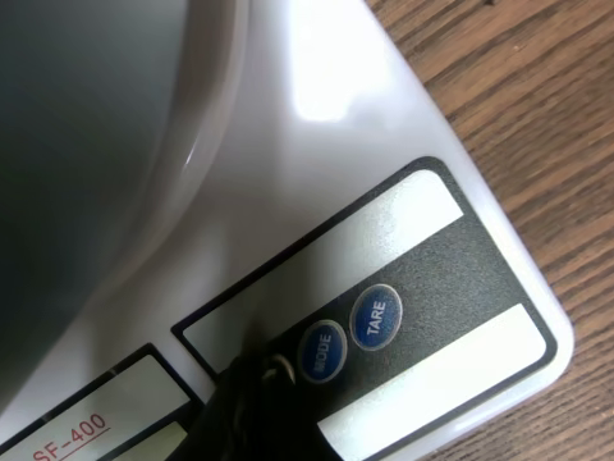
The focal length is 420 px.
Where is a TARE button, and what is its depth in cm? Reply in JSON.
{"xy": [376, 315], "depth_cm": 9.1}
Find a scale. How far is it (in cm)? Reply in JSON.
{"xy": [342, 256], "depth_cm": 8.8}
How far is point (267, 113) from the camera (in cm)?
8.3
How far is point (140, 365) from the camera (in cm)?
9.6
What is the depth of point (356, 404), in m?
0.097
